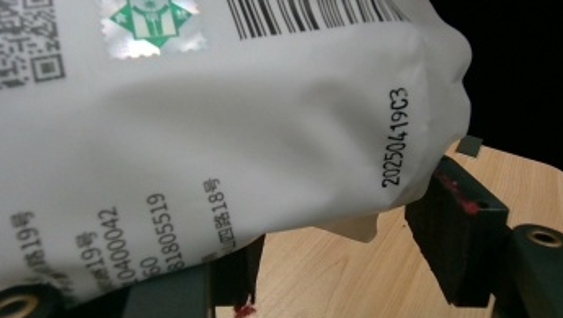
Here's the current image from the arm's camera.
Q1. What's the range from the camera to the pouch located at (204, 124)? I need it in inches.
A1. I'd say 2.2 in.

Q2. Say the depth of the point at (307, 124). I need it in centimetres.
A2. 5.9 cm from the camera.

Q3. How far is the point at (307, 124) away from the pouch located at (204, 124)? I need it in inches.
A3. Roughly 0.7 in.

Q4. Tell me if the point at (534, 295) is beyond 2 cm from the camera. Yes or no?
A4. Yes.

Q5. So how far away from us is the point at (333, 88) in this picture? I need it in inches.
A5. About 2.3 in from the camera.

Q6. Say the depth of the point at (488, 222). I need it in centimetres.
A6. Close to 6.9 cm.

